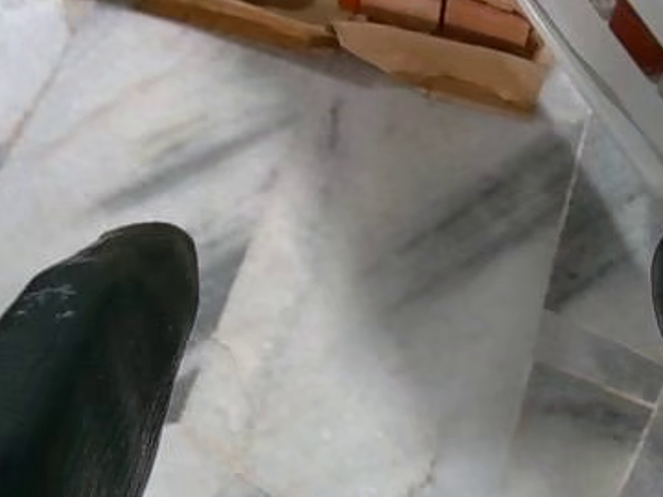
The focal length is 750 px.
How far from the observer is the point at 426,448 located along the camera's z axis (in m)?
0.703

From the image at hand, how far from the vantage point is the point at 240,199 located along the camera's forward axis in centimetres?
81.4

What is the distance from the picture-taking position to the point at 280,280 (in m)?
0.776

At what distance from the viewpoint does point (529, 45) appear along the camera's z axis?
2.485 ft

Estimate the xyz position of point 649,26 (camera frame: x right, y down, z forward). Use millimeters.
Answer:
(182, -127, 416)

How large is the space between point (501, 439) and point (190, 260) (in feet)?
2.114

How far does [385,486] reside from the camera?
2.283 ft

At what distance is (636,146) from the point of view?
467 mm

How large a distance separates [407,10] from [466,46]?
72mm

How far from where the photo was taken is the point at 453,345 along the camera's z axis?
73.4cm

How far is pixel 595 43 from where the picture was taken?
472 mm

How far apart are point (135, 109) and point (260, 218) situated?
0.205 meters

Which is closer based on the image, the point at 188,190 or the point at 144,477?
the point at 144,477

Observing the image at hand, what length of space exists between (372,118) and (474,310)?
244 mm

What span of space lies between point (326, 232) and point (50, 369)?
2.385ft

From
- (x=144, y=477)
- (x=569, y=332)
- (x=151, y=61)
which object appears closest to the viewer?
(x=144, y=477)

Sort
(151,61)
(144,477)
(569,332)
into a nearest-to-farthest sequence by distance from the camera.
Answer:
(144,477), (569,332), (151,61)

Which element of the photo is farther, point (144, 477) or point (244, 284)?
point (244, 284)

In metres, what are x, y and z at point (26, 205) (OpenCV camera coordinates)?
(-0.330, -0.048, 0.839)

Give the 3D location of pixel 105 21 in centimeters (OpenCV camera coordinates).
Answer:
(-27.1, -27.5, 91.7)

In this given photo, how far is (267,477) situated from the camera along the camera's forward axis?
2.327 feet

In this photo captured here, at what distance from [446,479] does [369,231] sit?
0.257 m
